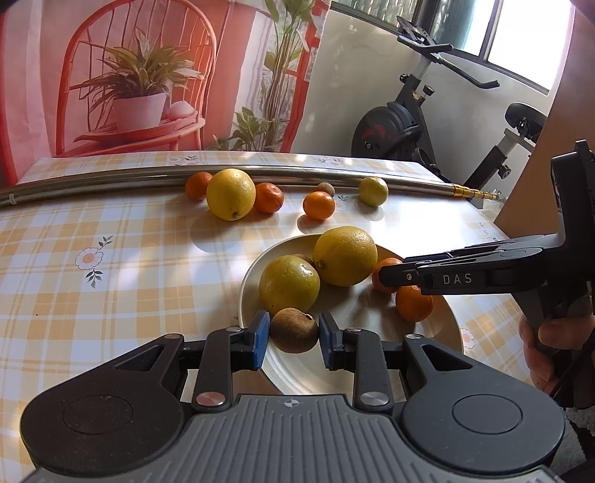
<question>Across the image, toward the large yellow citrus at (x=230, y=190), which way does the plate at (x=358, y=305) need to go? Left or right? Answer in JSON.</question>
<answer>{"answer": "left"}</answer>
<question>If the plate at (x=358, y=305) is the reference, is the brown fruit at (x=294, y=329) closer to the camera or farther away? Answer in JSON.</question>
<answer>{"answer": "closer"}</answer>
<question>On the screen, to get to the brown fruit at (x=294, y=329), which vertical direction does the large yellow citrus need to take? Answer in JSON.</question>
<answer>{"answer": "down"}</answer>
